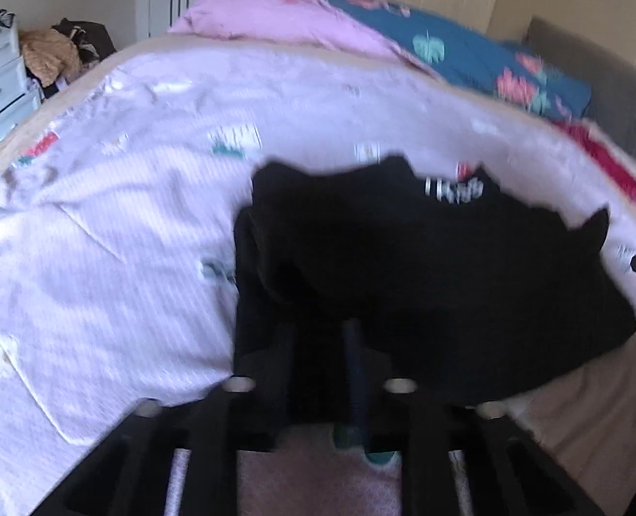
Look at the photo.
Input: From this vantage point, how far off is the small black garment at 440,258?
Output: Maybe 22.0 cm.
Input: Give the depth of the spot at pixel 123,167 relative to the camera.
Output: The camera is 22.8 cm from the spot at pixel 123,167.
Input: Is the pink strawberry-print bed cover at 99,219 more distant from the camera than 40 cm?
Output: No
Input: Camera-to-spot at pixel 261,151 range?
Output: Depth: 29.6 cm.
Input: Straight-line distance, the spot at pixel 218,350 to the small black garment at 440,258?
Output: approx 17.2 cm
Input: How far does the spot at pixel 218,350 lie from the point of view of this shot?
Output: I'd estimate 16.0 cm.
Input: Distance, the spot at pixel 160,245 to the spot at pixel 189,374?
Output: About 10.0 cm, straight-line.
Input: Can you tell if the spot at pixel 189,374 is closer to the camera than the spot at pixel 160,245?
Output: Yes
